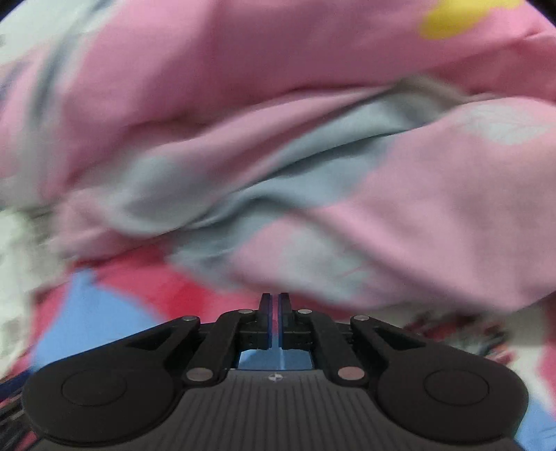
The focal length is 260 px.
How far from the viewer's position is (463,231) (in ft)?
0.343

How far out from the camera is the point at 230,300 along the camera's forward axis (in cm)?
19.8

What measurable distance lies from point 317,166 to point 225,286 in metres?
0.122

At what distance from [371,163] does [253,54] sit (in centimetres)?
9.7

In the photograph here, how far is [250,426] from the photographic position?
0.134 feet

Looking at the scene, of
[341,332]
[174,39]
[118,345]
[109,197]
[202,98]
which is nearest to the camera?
[118,345]

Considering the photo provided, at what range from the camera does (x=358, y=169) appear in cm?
12.8

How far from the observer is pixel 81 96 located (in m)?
0.136

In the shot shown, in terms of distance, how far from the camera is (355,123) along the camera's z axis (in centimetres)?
13.5

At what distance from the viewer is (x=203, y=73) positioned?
0.142m

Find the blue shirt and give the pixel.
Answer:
(279, 353)

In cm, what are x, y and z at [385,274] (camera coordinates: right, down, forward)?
(6.0, 2.1, 13.3)

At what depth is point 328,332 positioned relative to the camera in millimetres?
83

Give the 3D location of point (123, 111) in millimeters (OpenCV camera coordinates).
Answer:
(-112, -92, 152)

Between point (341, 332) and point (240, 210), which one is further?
point (240, 210)

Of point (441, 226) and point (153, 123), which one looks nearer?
point (441, 226)

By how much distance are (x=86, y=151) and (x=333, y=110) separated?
0.204m
